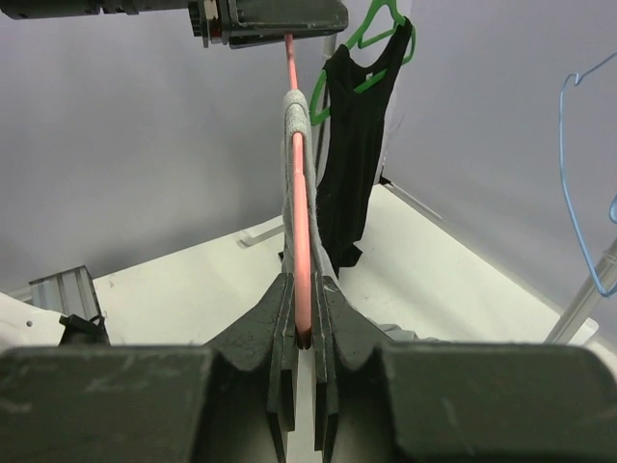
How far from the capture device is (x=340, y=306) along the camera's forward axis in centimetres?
10.7

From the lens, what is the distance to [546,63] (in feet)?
2.029

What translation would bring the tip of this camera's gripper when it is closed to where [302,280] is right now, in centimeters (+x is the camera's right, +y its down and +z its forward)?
(0.2, -0.3, -2.8)

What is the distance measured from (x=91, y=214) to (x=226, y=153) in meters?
0.264

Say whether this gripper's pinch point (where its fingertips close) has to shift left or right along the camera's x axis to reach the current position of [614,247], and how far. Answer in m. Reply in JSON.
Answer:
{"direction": "right", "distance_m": 0.342}

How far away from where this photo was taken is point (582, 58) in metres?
0.574

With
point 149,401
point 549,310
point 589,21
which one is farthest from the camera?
point 549,310

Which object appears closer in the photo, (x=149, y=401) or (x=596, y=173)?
(x=149, y=401)

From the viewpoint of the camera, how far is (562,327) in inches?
19.39

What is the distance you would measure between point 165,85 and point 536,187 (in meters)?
0.676

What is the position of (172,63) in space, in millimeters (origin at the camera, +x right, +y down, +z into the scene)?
(-211, -262, 590)

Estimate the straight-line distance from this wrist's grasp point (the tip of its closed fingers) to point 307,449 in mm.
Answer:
429

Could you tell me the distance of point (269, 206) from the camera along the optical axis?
34.76 inches

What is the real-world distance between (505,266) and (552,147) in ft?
0.845

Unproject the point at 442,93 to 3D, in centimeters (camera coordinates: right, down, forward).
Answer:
(29.0, -29.3, 80.7)

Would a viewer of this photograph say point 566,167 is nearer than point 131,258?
Yes

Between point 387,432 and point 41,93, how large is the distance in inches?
25.48

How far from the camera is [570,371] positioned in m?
0.032

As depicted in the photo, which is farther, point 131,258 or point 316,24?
point 131,258

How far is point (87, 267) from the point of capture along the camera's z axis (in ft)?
2.353

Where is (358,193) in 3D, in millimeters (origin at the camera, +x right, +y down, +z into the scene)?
(86, -61, 632)

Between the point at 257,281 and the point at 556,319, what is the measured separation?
1.800 feet

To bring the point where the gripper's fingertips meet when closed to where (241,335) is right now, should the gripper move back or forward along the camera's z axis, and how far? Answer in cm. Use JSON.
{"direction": "back", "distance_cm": 6.3}

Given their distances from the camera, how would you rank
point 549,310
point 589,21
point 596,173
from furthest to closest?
1. point 549,310
2. point 596,173
3. point 589,21

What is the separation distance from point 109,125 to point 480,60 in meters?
0.670

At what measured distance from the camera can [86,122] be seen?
57.1 cm

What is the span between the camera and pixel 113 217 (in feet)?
2.251
